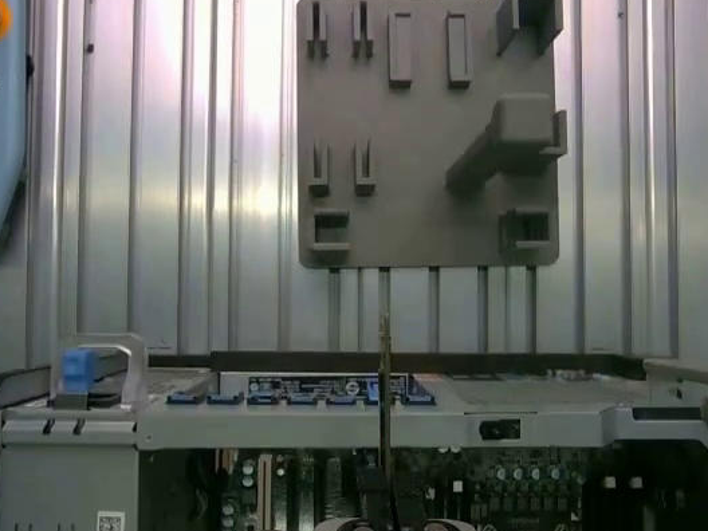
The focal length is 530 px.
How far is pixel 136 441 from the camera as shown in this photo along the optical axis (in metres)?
0.24

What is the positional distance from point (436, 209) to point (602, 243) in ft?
0.46

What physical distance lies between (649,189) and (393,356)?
25.3 centimetres

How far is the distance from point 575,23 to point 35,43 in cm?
44.1

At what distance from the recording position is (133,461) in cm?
24.6

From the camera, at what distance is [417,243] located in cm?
42.1

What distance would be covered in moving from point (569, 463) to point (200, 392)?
10.99 inches

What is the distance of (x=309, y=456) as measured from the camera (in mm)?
392

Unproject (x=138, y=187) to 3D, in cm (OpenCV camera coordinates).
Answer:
(-17.1, -6.2, 42.4)

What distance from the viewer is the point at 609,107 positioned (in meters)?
0.44

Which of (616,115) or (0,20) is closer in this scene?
(0,20)

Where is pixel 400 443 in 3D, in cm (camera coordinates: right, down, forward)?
(2.2, 8.4, 24.8)

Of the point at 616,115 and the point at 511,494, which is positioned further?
the point at 616,115

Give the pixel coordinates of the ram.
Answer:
(384, 390)

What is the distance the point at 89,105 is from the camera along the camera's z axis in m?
0.43

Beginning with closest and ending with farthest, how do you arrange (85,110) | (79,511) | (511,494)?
(79,511), (511,494), (85,110)

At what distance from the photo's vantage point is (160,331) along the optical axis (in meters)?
0.41

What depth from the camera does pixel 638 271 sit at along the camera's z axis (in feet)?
1.42
